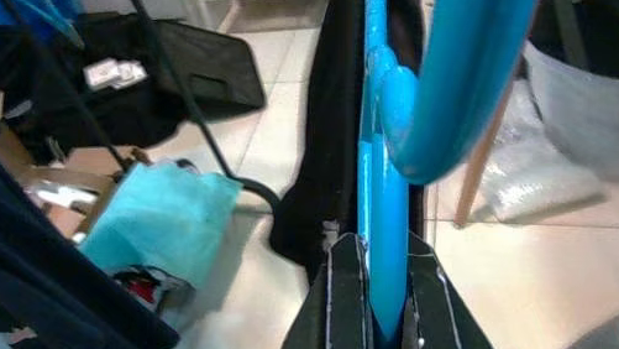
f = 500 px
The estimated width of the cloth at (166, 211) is 25.3 cm.
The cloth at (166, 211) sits 108.1 cm from the camera.
